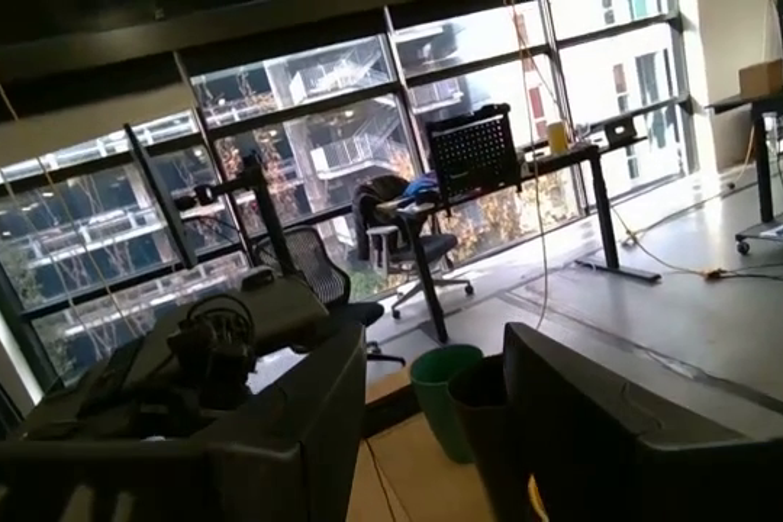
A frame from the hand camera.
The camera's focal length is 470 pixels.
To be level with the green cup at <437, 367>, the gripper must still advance 0.344 meters.
